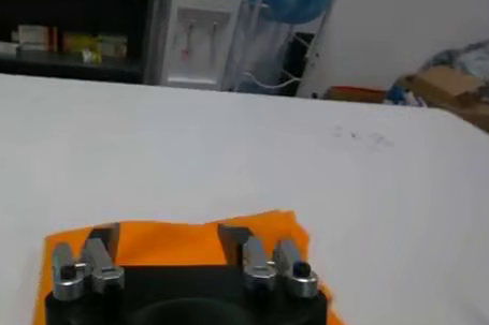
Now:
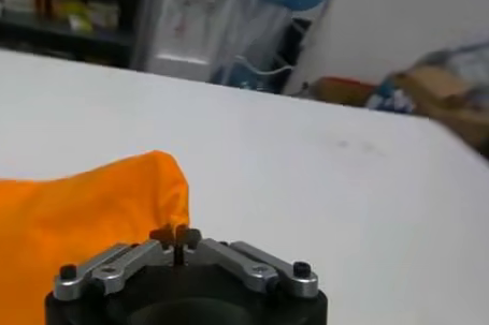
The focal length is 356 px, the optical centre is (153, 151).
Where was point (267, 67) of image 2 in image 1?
[274, 81]
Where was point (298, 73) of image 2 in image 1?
[306, 85]
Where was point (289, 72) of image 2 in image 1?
[297, 84]
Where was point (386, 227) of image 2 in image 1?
[404, 206]
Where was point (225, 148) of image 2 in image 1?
[239, 145]
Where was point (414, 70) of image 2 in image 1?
[423, 71]
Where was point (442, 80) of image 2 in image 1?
[453, 79]
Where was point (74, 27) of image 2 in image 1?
[86, 60]
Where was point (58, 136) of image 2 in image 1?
[83, 144]
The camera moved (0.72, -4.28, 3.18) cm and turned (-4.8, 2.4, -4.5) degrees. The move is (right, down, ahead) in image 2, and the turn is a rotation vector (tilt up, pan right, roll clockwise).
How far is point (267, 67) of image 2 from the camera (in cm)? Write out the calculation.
Match in image 1: (274, 81)
Lens distortion: small
Corrected for the turn = (274, 81) rotated by (4.8, -2.4, 4.5) degrees = (266, 60)
Parallax in y = 60 - 67 = -7 px, too small to triangulate
Depth ≈ 199.5 cm
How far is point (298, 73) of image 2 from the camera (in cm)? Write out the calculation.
Match in image 1: (306, 85)
Lens distortion: small
Corrected for the turn = (306, 85) rotated by (4.8, -2.4, 4.5) degrees = (297, 67)
Parallax in y = 67 - 73 = -6 px, too small to triangulate
Depth ≈ 210.6 cm
